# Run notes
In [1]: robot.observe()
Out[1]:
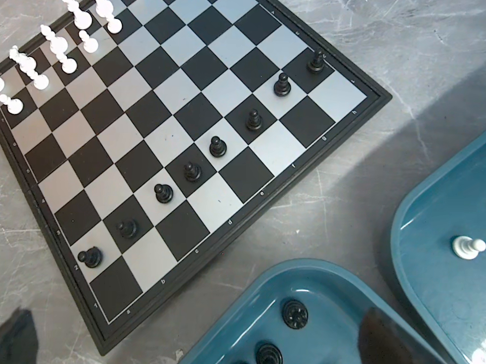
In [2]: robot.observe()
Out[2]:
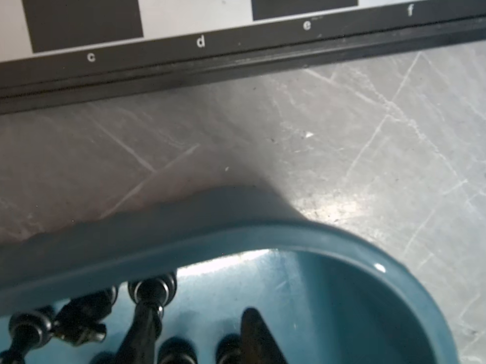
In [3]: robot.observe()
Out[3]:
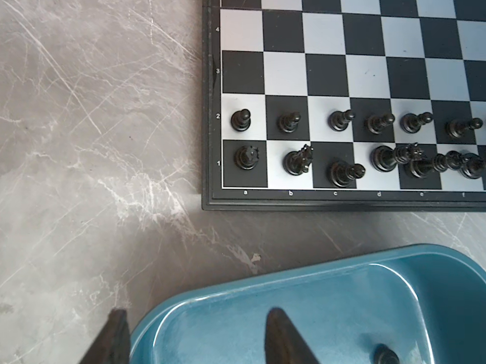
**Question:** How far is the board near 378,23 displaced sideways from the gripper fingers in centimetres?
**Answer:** 16.2 right

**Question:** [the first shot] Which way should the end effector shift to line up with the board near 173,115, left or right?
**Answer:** left

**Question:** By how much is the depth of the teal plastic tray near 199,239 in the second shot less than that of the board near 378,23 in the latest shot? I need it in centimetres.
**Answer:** 22.2

